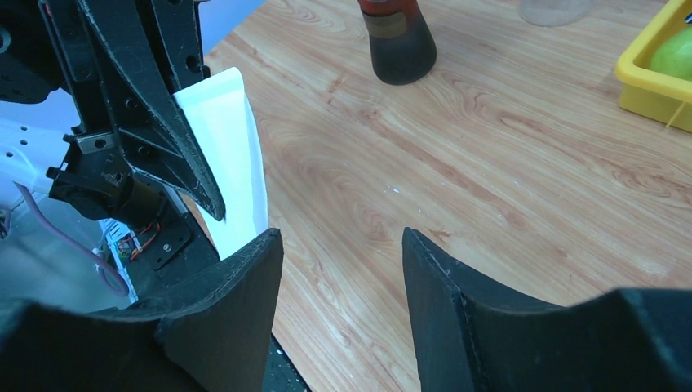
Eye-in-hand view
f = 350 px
The left/right displacement of the upright white strip at (232, 156) relative to the tool tip is 50 mm to the left.
Ignoring sideways offset, the upright white strip at (232, 156) is ahead of the fingertips along the gripper's axis by 45 mm.
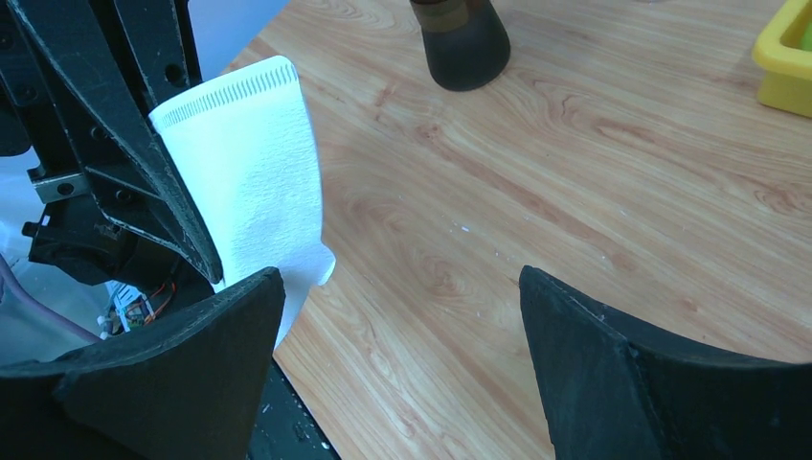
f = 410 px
The left/right displacement of the basket at (791, 58) relative to the tool tip is 257 mm to the right.
Ignoring sideways offset, the basket at (791, 58) is ahead of the fingertips along the gripper's axis by 172 mm.
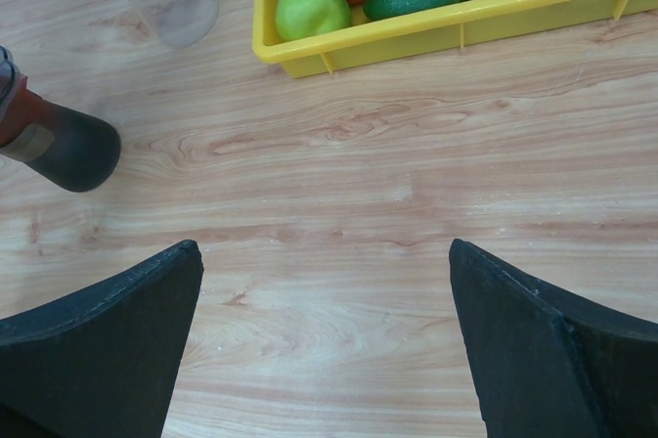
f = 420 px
The left/right displacement of the dark carafe at (63, 149) relative to the tool tip is 263 mm to the left.
Ignoring sideways offset, the dark carafe at (63, 149) is ahead of the fingertips along the gripper's axis by 230 mm.
